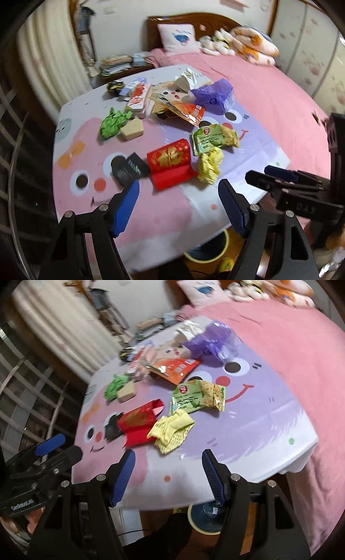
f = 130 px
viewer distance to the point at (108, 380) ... 510 millimetres
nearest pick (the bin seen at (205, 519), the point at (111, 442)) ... The point at (111, 442)
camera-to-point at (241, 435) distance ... 197 millimetres
